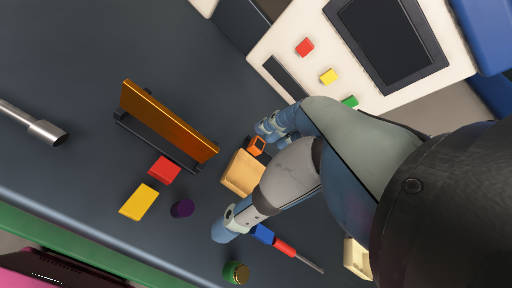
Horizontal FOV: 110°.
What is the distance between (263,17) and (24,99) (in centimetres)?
103.1

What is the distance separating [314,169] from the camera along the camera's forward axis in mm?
74

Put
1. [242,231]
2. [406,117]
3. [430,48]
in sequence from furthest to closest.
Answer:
[406,117]
[430,48]
[242,231]

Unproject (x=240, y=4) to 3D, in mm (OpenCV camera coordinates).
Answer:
(-86, -770, 1003)

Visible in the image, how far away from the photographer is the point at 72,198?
48.9 cm

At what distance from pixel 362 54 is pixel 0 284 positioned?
155.7cm

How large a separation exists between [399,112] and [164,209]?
188.8cm

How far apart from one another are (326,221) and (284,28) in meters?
1.15

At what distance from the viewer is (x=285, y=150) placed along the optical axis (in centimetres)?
8.4

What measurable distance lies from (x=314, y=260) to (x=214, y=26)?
4.780 ft

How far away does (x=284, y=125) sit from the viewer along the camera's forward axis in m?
0.14

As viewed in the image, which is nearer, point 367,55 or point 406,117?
point 367,55

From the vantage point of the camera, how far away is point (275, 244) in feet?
2.60

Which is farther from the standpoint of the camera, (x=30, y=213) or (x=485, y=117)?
(x=485, y=117)

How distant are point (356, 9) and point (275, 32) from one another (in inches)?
15.55

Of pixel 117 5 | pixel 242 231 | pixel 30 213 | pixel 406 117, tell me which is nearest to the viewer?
pixel 242 231

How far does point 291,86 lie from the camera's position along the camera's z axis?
1.18m

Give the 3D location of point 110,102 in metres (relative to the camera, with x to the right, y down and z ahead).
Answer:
(-0.501, -0.143, 0.626)

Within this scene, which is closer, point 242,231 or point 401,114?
point 242,231

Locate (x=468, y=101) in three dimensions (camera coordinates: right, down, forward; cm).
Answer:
(141.1, -28.2, 120.6)

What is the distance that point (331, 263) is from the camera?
1017 millimetres

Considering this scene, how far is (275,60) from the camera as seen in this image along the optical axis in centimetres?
109.1

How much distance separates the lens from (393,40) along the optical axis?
0.84 m
